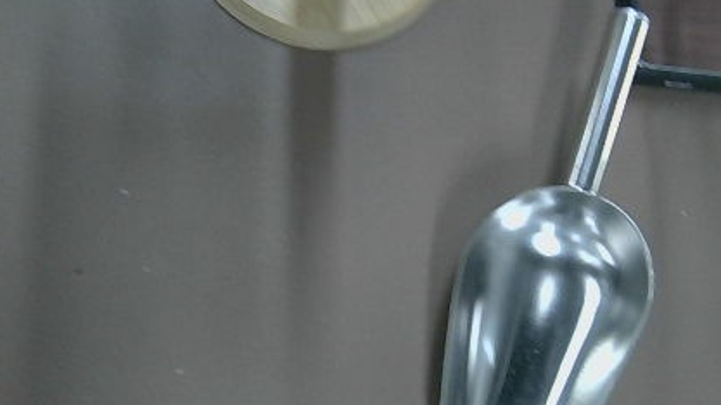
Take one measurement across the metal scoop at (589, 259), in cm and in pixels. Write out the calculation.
Actual size ~ 8.8 cm
Opposite edges: (494, 212), (650, 290)
Apparent size = sqrt((650 - 494)**2 + (290 - 212)**2) = 174 px
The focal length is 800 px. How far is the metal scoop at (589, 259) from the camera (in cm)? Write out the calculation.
Depth = focal length * actual size / apparent size = 800 * 8.8 / 174 = 40.5 cm
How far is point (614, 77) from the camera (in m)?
0.392
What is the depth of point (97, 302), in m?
0.382
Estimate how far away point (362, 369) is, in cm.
40.3
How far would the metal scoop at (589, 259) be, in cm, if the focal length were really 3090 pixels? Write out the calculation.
Depth = focal length * actual size / apparent size = 3090 * 8.8 / 174 = 156.3 cm
